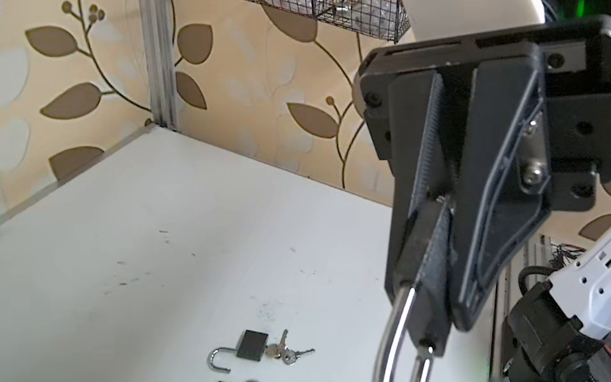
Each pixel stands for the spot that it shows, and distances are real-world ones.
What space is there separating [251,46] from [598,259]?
2.180ft

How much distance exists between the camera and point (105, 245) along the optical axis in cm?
67.6

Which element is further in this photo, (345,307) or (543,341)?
(345,307)

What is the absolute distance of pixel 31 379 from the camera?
1.729 feet

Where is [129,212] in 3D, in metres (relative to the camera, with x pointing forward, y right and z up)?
(0.731, -0.264, -0.028)

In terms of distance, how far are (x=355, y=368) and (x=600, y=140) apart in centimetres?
45.3

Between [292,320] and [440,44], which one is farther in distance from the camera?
[292,320]

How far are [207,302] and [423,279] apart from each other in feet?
1.742

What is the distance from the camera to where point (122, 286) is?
2.042 feet

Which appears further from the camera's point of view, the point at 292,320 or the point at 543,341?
the point at 292,320

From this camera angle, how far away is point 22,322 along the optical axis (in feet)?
1.898

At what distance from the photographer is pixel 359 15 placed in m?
0.539

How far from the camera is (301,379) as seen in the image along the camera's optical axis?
0.526 metres

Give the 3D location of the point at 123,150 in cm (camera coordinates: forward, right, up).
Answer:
(85.1, -32.1, 7.2)

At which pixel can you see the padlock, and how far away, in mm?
(432, 268), 114 mm

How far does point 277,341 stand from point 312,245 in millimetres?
166

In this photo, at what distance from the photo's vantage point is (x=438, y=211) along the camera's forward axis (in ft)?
0.404

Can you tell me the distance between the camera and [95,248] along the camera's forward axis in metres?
0.670
